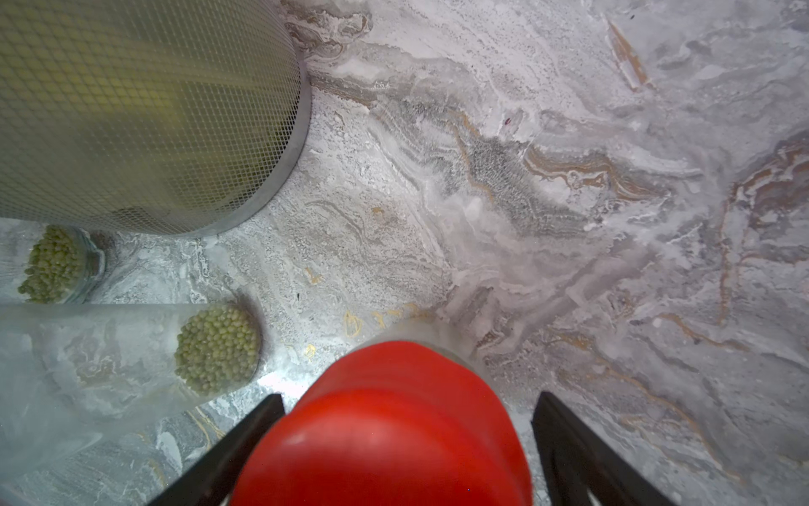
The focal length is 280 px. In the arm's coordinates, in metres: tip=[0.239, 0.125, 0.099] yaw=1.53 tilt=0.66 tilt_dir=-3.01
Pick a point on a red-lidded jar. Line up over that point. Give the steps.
Red-lidded jar: at (393, 416)
Where the gripper would land: (425, 360)
Error right in the picture ≈ 0.003 m
Error up in the picture ≈ 0.013 m, ignoring height (the point only appears below the landing spot because of the viewpoint)
Picture right, in the arm's axes = (cos(yaw), sin(yaw)) = (cos(1.53), sin(1.53)) = (0.041, 0.999)
Picture up, in the arm's axes = (-sin(yaw), cos(yaw)) = (-0.999, 0.041)
Move = error right × picture right + error up × picture up = 0.003 × (0.041, 0.999) + 0.013 × (-0.999, 0.041) = (-0.013, 0.004) m
Target = tip + move = (0.239, 0.125) + (-0.013, 0.004) = (0.226, 0.129) m
Length of the move = √((-0.013)² + 0.004²) = 0.014 m
Lined up before moving (within 0.02 m)? 0.014 < 0.02, so yes
